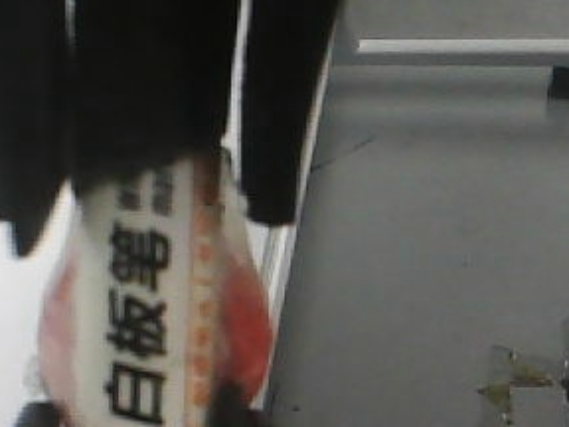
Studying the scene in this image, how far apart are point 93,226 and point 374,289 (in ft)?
3.786

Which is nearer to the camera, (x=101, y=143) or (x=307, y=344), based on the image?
(x=101, y=143)

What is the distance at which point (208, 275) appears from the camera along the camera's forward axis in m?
0.105

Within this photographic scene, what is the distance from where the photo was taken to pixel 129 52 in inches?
3.81

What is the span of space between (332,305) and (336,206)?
140 mm

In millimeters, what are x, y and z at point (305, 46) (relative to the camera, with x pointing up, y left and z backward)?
(15, -2, -91)

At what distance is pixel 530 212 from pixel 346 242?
0.734 ft

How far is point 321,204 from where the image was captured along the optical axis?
1.315m

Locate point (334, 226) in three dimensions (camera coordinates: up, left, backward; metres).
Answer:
(-0.017, -0.065, -1.296)

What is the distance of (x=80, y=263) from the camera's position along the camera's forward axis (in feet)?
0.345

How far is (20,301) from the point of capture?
381 millimetres

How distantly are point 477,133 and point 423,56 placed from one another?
0.406 feet

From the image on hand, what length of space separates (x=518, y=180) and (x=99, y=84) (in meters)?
1.214

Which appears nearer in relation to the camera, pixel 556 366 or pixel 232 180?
pixel 232 180

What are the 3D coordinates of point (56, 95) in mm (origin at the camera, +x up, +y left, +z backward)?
(12, 23, -99)

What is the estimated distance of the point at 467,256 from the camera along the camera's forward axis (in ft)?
4.076

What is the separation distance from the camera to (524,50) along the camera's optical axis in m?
1.270

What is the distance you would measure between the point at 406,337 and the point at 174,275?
1.127 metres

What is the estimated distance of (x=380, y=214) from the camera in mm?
1290

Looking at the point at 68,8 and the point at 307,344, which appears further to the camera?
the point at 307,344

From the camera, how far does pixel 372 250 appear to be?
49.98 inches
